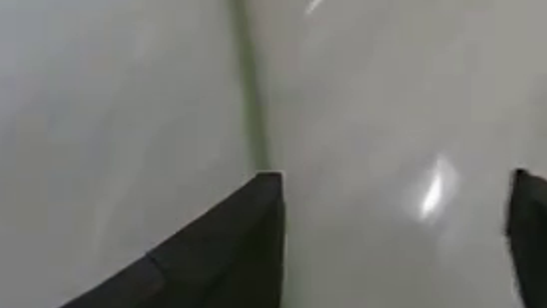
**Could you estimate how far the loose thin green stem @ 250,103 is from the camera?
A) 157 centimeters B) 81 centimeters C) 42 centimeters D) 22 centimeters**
D

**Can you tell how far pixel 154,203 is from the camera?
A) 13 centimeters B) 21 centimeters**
B

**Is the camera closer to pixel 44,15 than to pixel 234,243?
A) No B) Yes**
A

